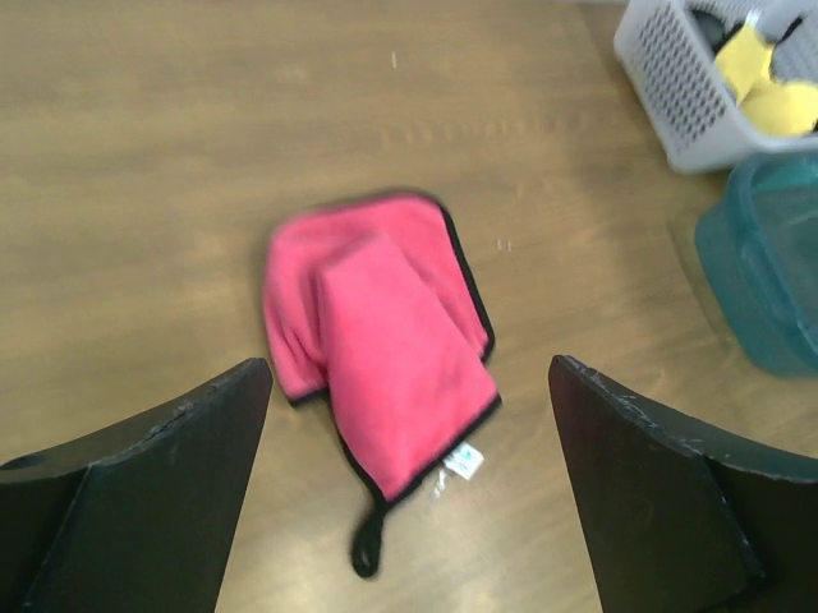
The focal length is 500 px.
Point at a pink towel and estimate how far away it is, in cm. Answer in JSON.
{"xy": [376, 318], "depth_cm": 33.6}
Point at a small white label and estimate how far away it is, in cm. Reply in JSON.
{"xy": [464, 460], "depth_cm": 35.6}
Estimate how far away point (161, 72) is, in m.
0.397
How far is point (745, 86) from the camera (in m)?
0.536
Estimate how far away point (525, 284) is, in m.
0.447
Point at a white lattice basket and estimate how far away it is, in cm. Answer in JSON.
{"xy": [706, 133], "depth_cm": 50.3}
